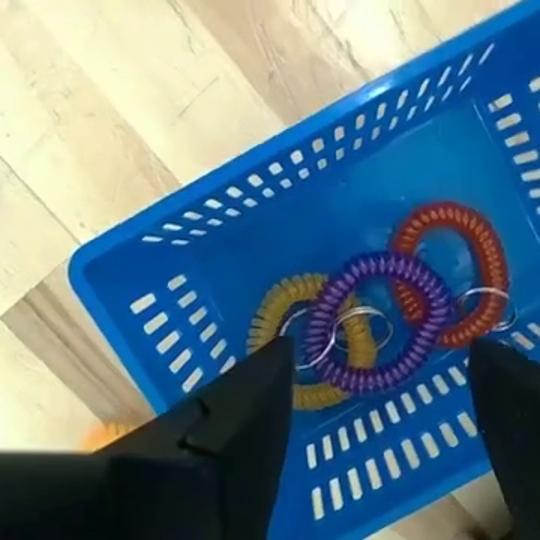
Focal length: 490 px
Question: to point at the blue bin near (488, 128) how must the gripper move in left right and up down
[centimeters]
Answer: Right: 4.6cm, up: 4.2cm.

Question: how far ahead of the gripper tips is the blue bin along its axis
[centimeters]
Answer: About 9.4cm.

